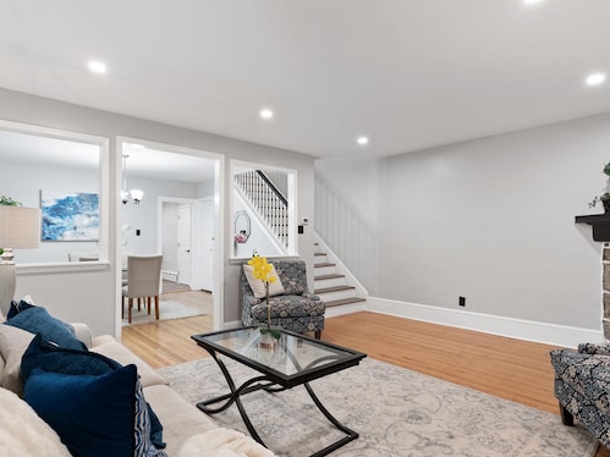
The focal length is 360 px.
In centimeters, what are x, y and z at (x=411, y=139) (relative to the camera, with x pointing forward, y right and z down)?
(478, 140, -116)

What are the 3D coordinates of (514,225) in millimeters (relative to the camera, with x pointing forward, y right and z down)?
(4397, 2537, -35)

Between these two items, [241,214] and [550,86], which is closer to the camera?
[550,86]

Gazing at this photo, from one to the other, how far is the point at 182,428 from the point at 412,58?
2635mm

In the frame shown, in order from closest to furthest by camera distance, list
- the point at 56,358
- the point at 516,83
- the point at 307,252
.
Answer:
the point at 56,358, the point at 516,83, the point at 307,252

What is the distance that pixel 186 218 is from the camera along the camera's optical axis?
8606 millimetres

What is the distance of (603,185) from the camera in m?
3.78

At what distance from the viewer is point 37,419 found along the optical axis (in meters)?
0.81

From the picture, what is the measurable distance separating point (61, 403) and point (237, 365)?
257 centimetres

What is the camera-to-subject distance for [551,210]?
4.10 m

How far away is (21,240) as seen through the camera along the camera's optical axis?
2.55m

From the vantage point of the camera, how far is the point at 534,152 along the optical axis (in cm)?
425

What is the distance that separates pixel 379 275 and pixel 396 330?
4.31 feet

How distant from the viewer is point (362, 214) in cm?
614

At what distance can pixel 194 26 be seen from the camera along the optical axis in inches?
89.1

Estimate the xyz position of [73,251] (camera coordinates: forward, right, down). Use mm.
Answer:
(6932, -4390, 434)

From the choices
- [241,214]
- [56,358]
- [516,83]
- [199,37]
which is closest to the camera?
[56,358]

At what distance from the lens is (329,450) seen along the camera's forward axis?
1992mm

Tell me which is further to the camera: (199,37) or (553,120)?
(553,120)

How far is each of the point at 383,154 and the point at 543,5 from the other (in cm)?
357

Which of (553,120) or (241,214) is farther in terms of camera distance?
(241,214)

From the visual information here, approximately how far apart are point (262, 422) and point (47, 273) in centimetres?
247

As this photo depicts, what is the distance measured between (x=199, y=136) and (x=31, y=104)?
161 cm
